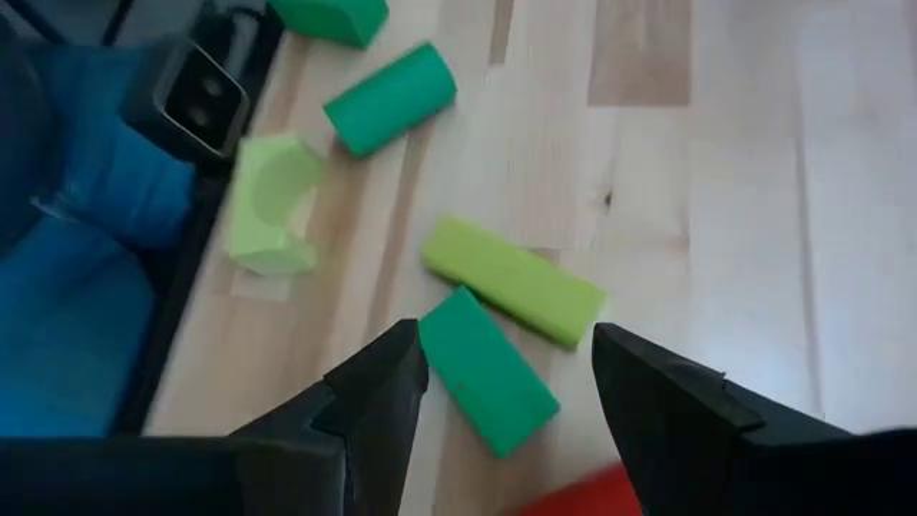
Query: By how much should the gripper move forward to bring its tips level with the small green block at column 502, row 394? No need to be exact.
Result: 5 cm
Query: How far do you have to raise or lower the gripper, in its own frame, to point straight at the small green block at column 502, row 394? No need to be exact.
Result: 5 cm down
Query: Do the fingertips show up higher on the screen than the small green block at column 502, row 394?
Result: yes
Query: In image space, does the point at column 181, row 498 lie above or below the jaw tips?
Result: below
